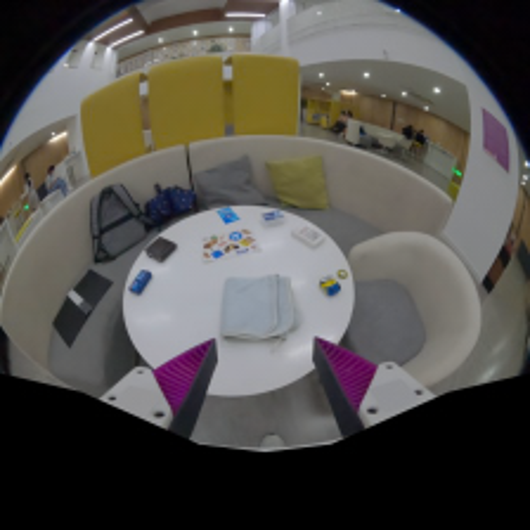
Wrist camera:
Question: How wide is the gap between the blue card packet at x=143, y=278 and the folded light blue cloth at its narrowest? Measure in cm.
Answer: 28.7

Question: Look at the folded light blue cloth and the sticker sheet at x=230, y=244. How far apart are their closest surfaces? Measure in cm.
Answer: 12.4

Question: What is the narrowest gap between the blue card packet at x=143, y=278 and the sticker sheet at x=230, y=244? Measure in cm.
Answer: 21.0

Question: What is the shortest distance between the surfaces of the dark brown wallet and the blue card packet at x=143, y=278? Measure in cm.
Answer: 7.5

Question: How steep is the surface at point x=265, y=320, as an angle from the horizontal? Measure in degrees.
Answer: 9

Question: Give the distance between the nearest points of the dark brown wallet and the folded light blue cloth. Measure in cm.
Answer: 28.6

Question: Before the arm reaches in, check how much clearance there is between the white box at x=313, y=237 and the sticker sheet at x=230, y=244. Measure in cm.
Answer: 14.5

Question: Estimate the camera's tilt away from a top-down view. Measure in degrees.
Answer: 44

